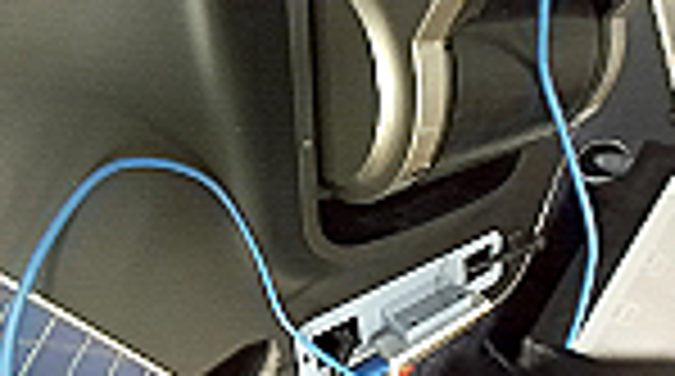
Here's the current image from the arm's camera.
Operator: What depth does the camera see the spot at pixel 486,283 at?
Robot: About 376 mm.
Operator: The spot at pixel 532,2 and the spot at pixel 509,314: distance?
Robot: It comes to 1153 mm.
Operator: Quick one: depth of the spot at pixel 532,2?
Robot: Depth: 191 mm.
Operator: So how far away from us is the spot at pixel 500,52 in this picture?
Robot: Depth: 182 mm.
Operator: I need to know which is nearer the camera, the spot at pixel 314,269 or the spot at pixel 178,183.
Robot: Should be the spot at pixel 178,183.
